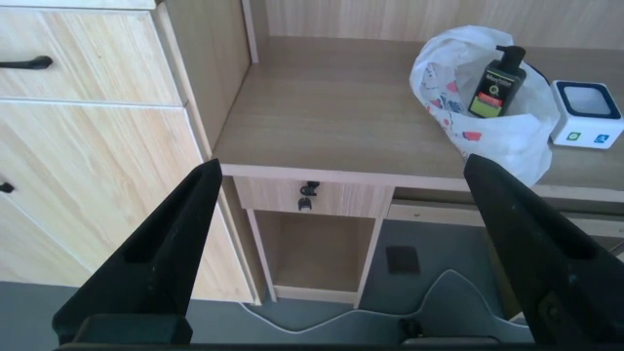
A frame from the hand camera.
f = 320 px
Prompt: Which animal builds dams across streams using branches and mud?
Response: The beaver

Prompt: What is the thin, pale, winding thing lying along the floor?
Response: A cable

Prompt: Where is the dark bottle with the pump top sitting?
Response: It is in the white plastic bag on the desk.

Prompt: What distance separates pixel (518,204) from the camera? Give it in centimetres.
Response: approximately 9.9cm

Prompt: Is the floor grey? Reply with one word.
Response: Yes

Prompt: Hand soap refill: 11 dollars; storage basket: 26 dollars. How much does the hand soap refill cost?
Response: The hand soap refill costs 11 dollars.

